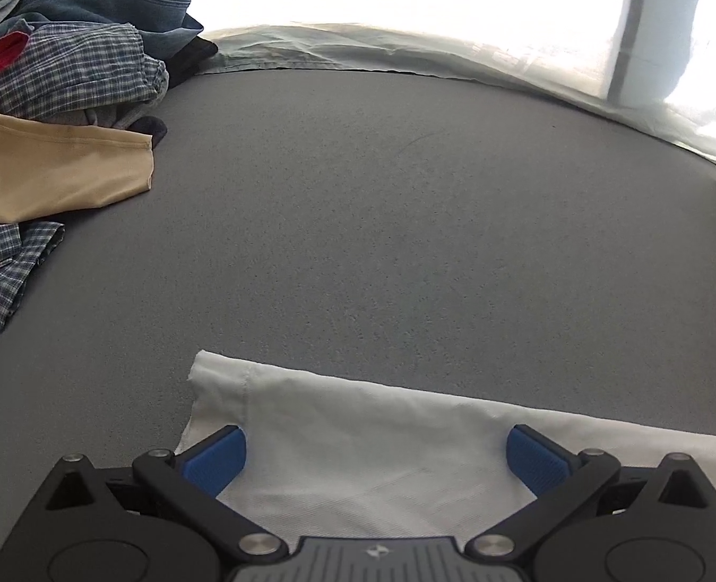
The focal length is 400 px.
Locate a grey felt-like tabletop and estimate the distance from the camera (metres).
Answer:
(377, 204), 0.242 metres

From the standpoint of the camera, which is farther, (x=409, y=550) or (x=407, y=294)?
(x=407, y=294)

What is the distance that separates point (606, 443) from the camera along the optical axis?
12.3 cm

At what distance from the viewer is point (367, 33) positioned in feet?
1.381

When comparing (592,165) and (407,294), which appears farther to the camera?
(592,165)

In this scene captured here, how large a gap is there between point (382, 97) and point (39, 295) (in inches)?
13.48

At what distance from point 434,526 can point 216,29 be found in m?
0.641

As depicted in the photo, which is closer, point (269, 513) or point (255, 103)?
point (269, 513)

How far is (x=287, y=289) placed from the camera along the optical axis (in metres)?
0.202

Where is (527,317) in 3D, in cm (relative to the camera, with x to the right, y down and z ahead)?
(8.3, 1.2, 18.1)

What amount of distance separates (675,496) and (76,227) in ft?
1.259

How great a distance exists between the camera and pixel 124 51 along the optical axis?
0.926ft

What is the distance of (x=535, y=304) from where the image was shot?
18.6 centimetres

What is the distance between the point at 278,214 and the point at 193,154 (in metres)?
0.135

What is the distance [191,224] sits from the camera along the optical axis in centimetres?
24.5

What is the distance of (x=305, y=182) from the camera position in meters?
0.263

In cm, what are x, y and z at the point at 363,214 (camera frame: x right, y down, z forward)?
(0.3, -4.6, 23.6)

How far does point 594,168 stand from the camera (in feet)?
0.893
